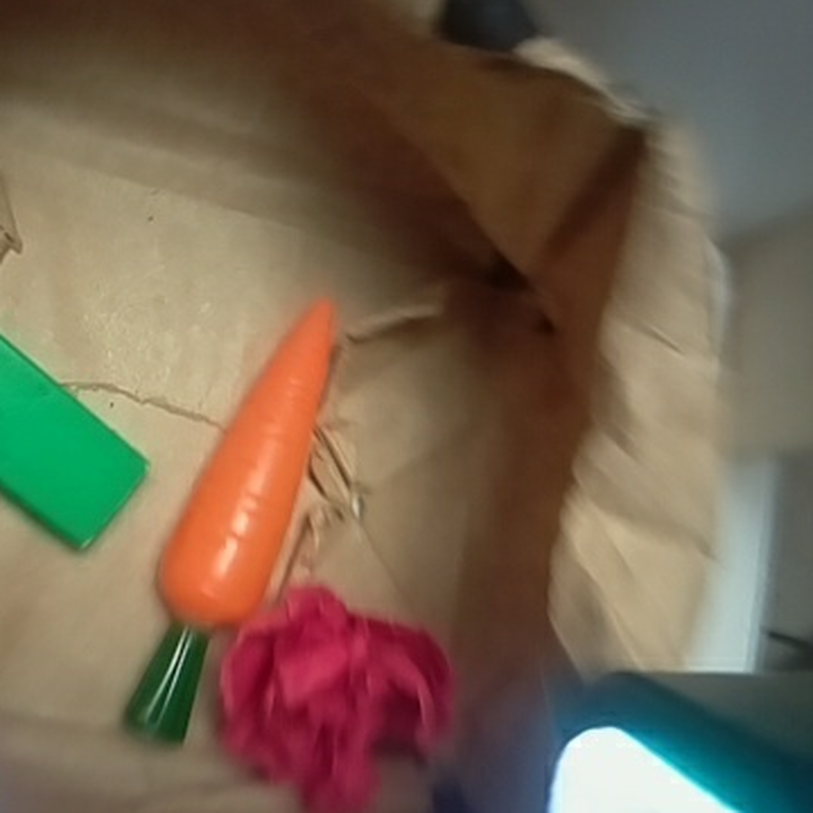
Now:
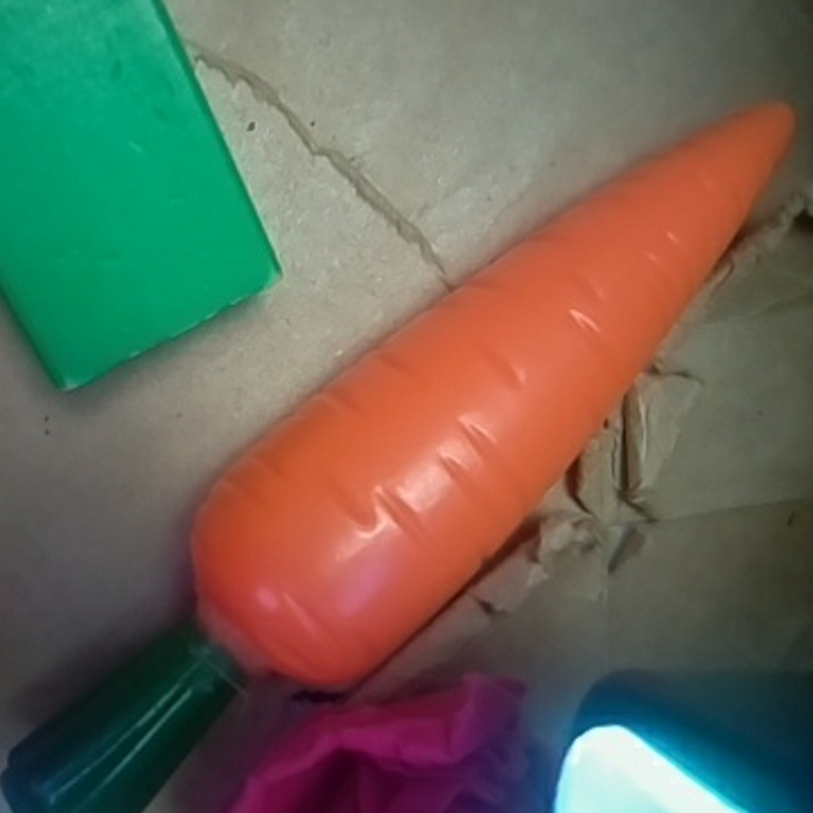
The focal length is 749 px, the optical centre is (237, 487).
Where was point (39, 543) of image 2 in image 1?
[95, 620]
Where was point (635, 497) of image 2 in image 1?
[352, 483]
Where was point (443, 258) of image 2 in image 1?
[217, 421]
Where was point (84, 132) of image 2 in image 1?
[52, 447]
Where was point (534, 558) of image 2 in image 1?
[312, 531]
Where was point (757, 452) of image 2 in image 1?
[400, 439]
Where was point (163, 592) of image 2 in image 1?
[159, 619]
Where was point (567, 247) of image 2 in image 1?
[259, 401]
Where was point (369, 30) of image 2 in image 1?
[142, 345]
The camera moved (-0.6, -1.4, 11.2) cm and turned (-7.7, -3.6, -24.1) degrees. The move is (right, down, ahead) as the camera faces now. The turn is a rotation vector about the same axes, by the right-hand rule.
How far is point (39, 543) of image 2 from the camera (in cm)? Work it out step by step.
Match in image 1: (95, 620)
Lens distortion: small
Without the rotation = (95, 620) rotated by (7.7, 3.6, 24.1) degrees = (123, 462)
Shift in x = 123 - 39 = 84 px
Pixels from centre = 123 - 237 = -114 px
Depth = (focal length * move right - pixels from centre * move ahead) / shift = (749 * (-0.6) - (-114) * 11.2) / 84 = (-449.4 - (-1276.8)) / 84 = 827.4 / 84 = 9.8 cm
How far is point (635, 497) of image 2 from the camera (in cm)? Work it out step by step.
Match in image 1: (352, 483)
Lens distortion: too large to triangulate
Estimated depth: about 10.4 cm
